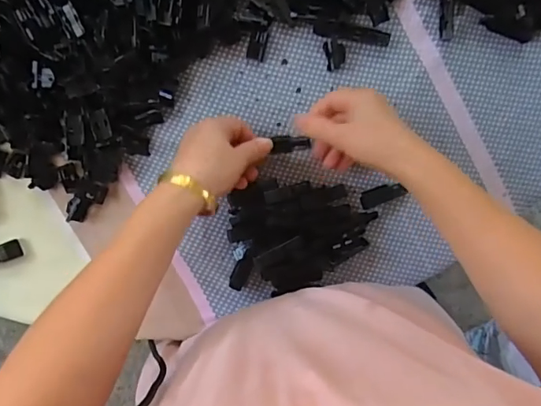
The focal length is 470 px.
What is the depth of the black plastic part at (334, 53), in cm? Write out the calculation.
Edges: (333, 38), (333, 71)
Real span ≈ 3.2 cm
Apparent span = 71 − 38 = 33 px
Depth = focal length × real span ÷ apparent span = 470 × 3.2 ÷ 33 = 45.6 cm
